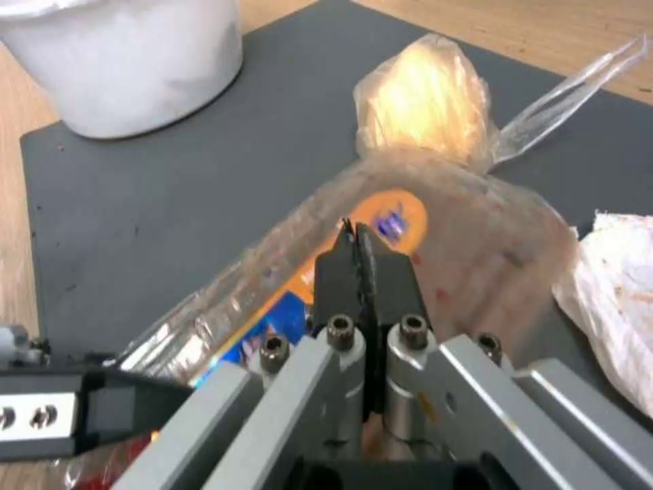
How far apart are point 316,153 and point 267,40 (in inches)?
7.94

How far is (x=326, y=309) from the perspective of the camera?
0.323 feet

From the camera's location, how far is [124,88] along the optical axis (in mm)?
270

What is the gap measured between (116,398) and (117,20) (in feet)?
0.770

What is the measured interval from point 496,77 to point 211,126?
0.251 meters

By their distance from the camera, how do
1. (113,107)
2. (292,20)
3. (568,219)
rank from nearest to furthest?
(568,219)
(113,107)
(292,20)

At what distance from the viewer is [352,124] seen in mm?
270

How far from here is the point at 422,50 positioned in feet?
0.640

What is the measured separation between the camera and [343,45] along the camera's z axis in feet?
1.172

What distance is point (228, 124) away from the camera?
11.63 inches

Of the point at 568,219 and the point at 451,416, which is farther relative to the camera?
the point at 568,219

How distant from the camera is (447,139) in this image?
0.188 m

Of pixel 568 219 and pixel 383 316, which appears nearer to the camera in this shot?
pixel 383 316

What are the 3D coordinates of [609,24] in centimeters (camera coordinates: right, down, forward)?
(26.9, -15.4, 31.6)

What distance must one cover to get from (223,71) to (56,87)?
0.136m

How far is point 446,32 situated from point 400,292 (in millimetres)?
318

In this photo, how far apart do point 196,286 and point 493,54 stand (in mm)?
298

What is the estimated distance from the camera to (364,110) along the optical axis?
0.706ft

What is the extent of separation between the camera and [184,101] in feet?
0.982

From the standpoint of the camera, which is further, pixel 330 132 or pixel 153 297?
pixel 330 132

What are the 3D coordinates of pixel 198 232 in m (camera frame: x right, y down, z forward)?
(-0.086, -0.004, 0.221)

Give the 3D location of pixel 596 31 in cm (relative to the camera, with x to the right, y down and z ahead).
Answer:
(25.2, -14.5, 30.9)

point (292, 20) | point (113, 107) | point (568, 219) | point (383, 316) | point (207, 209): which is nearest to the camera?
point (383, 316)
